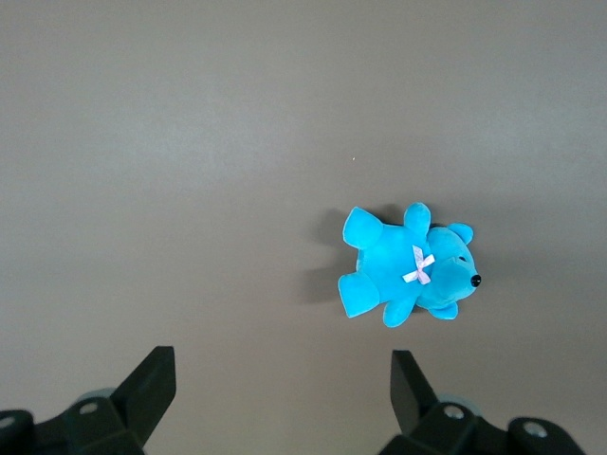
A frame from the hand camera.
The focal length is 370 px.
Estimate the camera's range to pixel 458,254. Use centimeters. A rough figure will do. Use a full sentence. The z-distance from the camera to pixel 458,254 is 51 centimeters.
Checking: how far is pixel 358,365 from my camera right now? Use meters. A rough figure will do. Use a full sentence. Pixel 358,365 lies at roughly 0.58 meters from the camera.
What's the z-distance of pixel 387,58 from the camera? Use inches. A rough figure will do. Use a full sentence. The camera is separated from pixel 387,58 by 20 inches.
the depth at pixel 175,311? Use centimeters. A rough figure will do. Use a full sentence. The distance from the camera to pixel 175,311 is 58 centimeters.
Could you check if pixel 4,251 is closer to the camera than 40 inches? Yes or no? yes
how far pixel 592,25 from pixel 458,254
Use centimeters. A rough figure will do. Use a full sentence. In the real scene, pixel 592,25 and pixel 458,254 are separated by 34 centimeters, point to point.
